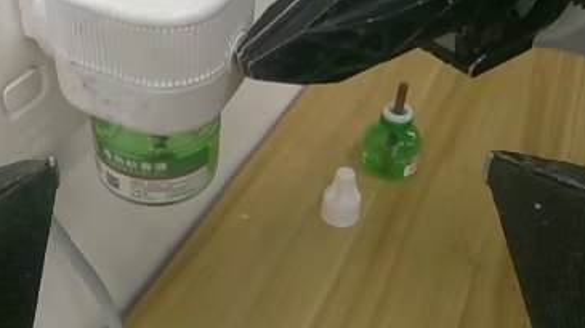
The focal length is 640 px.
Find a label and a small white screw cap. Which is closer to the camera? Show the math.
Label: pixel (157, 157), depth ≈ 20.6 cm
Small white screw cap: pixel (342, 199), depth ≈ 43.9 cm
Comparison: 20.6 < 43.9
Answer: label
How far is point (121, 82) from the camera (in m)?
0.179
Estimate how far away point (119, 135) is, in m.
0.201
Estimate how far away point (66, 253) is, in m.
0.328
